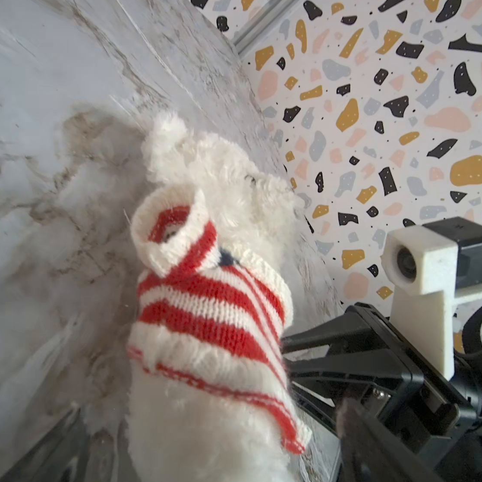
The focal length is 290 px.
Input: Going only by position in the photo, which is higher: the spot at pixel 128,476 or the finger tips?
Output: The finger tips
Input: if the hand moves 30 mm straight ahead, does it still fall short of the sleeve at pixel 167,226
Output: Yes
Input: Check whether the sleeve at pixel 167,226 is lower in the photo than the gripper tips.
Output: No
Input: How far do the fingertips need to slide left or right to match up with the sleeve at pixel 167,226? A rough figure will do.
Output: Left 19 mm
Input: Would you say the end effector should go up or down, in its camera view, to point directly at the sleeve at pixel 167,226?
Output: Up
